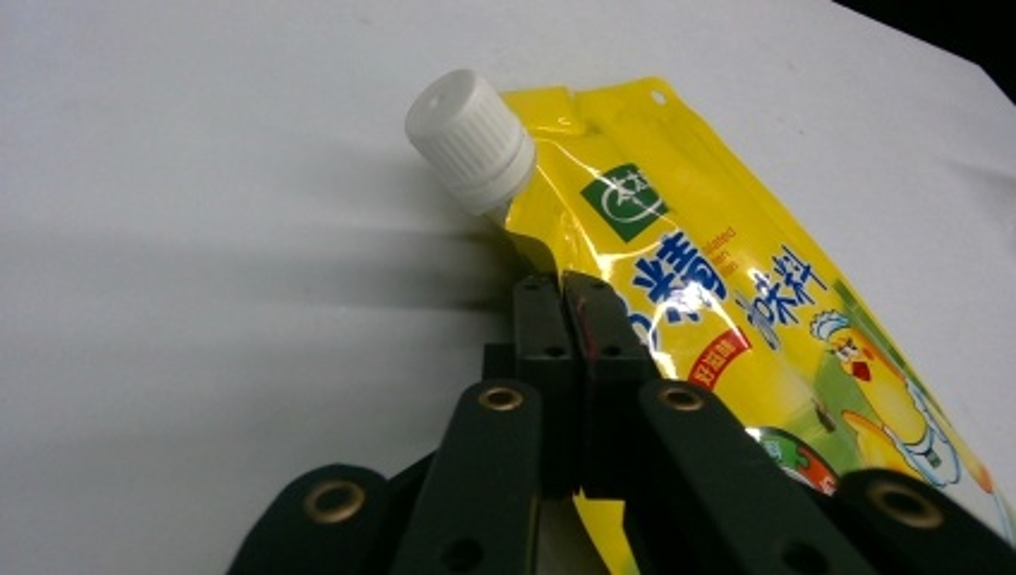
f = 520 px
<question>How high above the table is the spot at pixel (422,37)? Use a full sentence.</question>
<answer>Relative to the table, the height of the spot at pixel (422,37) is 0 millimeters.</answer>
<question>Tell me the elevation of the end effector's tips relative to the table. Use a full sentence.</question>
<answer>The fingertips are 17 millimeters off the table.</answer>
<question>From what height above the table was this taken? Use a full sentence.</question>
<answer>The camera is 104 millimeters above the table.</answer>
